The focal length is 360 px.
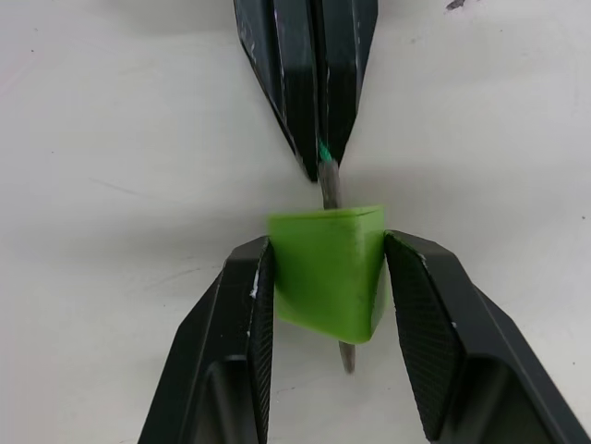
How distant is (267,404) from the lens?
72 mm

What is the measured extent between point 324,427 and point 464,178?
0.079m

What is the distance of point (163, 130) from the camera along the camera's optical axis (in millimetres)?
103

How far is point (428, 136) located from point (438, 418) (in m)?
0.074

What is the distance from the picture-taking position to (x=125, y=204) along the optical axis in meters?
0.102

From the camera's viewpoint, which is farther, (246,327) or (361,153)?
(361,153)

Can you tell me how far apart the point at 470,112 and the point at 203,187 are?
8.2cm

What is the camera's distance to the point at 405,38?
0.350ft

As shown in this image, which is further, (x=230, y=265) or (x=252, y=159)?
(x=252, y=159)

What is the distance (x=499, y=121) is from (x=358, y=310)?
0.240 feet

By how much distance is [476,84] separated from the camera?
4.27 inches

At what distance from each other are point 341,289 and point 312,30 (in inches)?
2.31

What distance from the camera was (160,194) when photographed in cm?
10.2

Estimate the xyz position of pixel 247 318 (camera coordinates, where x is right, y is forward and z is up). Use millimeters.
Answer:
(-8, 64, -18)

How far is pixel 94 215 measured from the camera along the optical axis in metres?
0.101

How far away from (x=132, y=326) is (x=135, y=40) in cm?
8.2

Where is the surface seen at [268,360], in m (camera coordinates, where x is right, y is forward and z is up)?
(-0.006, 0.076, -0.030)

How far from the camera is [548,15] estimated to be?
11.2 cm

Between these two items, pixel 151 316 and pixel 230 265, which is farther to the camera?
pixel 151 316

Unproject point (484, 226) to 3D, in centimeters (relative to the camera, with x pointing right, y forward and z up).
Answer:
(5.5, 10.6, -0.2)

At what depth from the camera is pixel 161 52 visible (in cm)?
10.4
